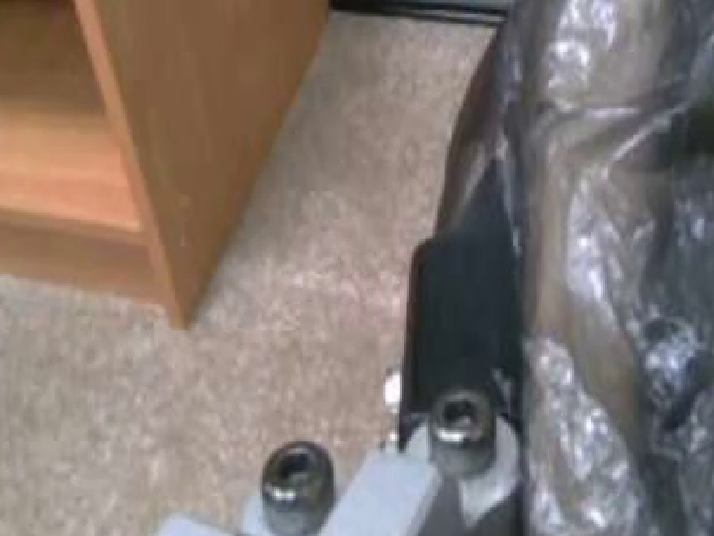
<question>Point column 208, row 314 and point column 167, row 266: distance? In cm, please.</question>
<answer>4.0</answer>
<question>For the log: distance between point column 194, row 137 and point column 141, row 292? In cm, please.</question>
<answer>8.3</answer>
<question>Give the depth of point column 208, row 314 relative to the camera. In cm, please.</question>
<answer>55.3</answer>
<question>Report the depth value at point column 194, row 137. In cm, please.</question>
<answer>54.2</answer>
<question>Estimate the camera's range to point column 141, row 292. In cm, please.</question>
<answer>56.3</answer>
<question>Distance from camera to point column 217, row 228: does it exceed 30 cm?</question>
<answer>yes</answer>
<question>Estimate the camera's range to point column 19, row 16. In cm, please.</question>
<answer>65.0</answer>
